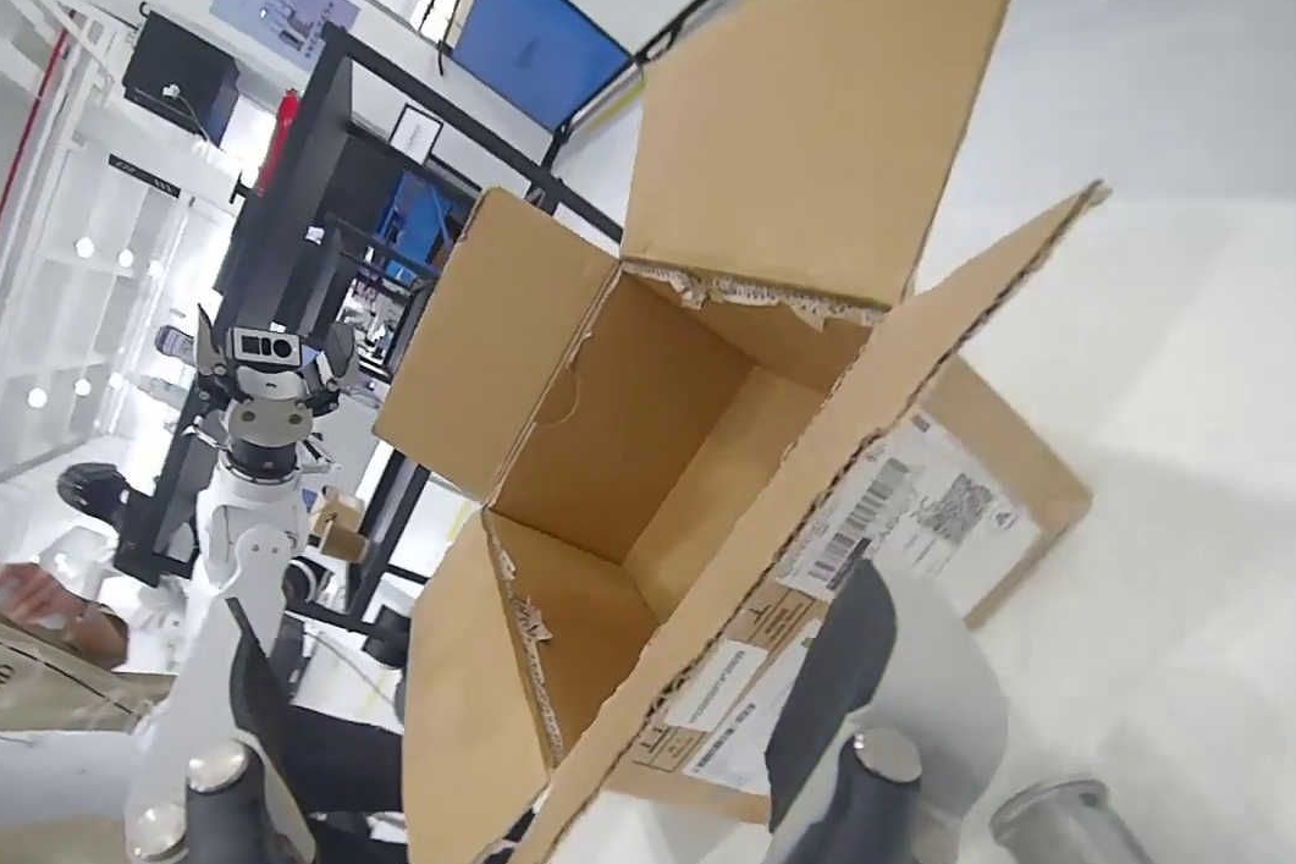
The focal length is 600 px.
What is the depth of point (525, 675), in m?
0.331
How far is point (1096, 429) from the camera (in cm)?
26.6
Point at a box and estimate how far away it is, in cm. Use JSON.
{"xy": [674, 425], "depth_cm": 52.7}
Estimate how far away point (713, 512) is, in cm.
49.3
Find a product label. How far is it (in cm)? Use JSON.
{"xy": [702, 703], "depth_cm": 26.9}
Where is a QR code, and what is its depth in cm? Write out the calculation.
Location: (957, 511)
Edge pixels: (933, 533), (975, 482)
Size in the image = √((975 - 933)² + (533 - 482)²) = 66 px
Actual size ≈ 2.7 cm
Depth = focal length × actual size / size in the image = 600 × 2.7 / 66 = 24.5 cm
